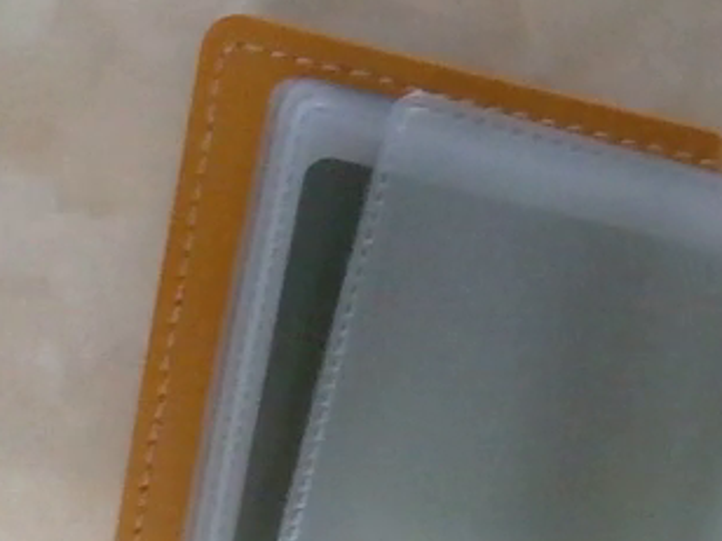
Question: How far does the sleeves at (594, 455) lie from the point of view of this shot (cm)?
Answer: 9.8 centimeters

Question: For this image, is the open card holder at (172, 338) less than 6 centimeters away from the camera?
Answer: no

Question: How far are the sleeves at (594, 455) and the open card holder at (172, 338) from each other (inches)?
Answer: 2.2 inches

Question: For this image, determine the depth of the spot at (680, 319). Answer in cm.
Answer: 9.4 centimeters

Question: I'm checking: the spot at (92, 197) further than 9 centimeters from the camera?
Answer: yes

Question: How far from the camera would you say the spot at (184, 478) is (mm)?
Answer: 121 millimeters

